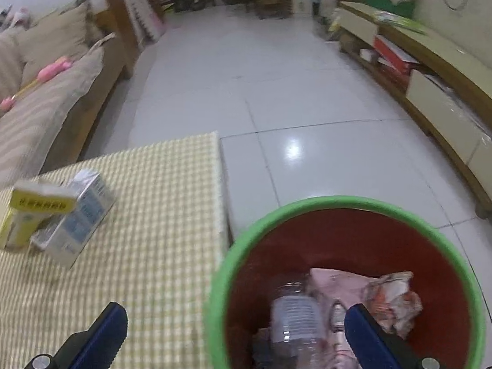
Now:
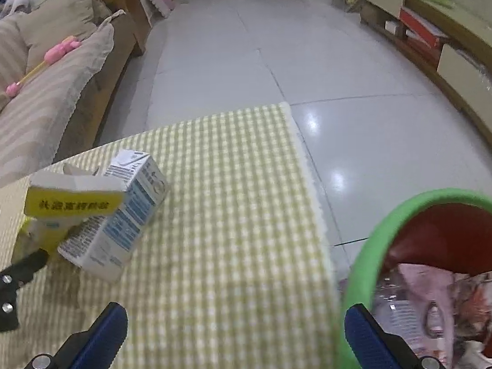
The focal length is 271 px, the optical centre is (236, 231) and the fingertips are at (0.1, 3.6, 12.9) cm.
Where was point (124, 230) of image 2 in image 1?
[79, 227]
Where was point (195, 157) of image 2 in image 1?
[138, 176]
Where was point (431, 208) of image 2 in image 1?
[313, 213]
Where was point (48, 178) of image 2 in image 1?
[26, 185]
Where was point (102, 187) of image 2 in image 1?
[61, 193]
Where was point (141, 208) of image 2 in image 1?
[92, 213]
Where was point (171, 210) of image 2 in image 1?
[115, 216]
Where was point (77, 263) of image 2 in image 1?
[42, 248]
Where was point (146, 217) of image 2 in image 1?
[96, 219]
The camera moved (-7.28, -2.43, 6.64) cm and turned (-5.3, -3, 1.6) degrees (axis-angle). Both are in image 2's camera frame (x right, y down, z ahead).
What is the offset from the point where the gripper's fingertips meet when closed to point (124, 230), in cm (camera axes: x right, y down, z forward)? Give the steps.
Same point in image 1: (79, 227)
Lens distortion: too large to triangulate
Depth ≈ 21.9 cm
Right of the camera ≈ -9.6 cm
Down from the camera ≈ -0.1 cm
Offset = (right, down, depth) - fingertips = (-9.6, -0.1, 21.9) - (0.1, 3.6, 12.9) = (-9.7, -3.7, 9.0) cm
Between the fingers? no
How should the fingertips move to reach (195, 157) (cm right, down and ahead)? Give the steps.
Same point in image 1: (138, 176)
Lens distortion: too large to triangulate
Depth ≈ 27.7 cm
Right of the camera ≈ -4.2 cm
Down from the camera ≈ -7.9 cm
Offset = (right, down, depth) - fingertips = (-4.2, -7.9, 27.7) - (0.1, 3.6, 12.9) = (-4.3, -11.5, 14.8) cm
Between the fingers? no
